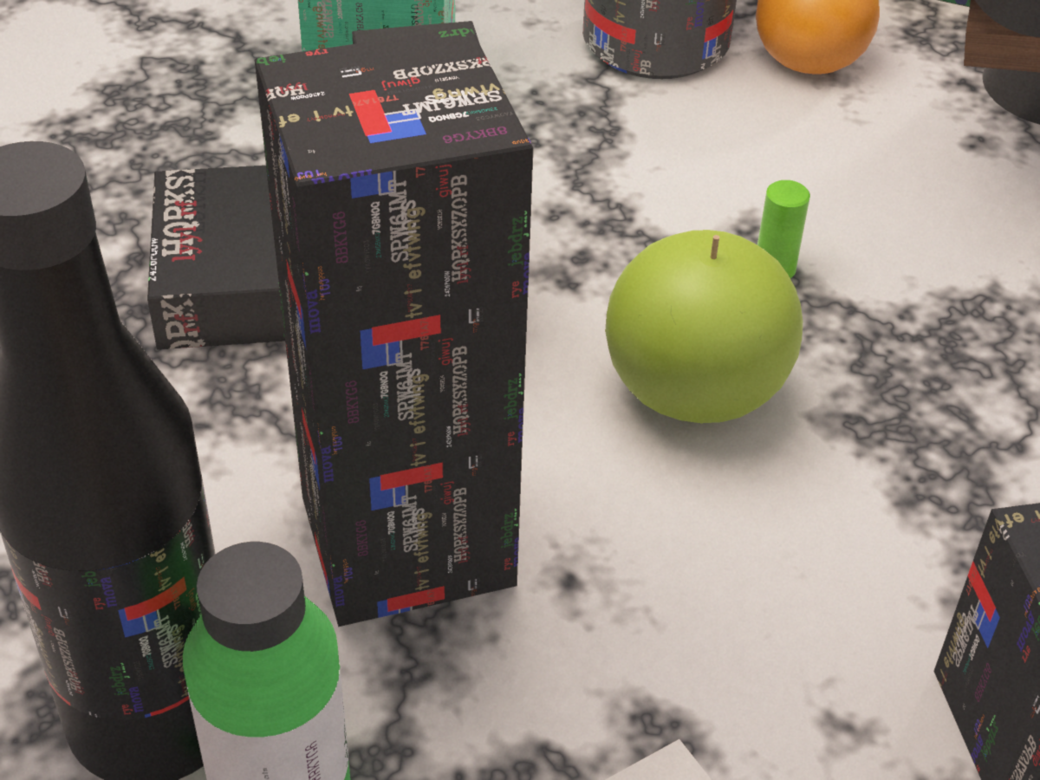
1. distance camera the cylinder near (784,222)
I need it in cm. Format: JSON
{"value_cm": 69.7}
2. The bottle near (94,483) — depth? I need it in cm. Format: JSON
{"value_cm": 43.1}
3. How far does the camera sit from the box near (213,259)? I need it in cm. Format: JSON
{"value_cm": 67.7}
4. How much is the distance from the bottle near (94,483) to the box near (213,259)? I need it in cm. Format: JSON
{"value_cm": 25.9}
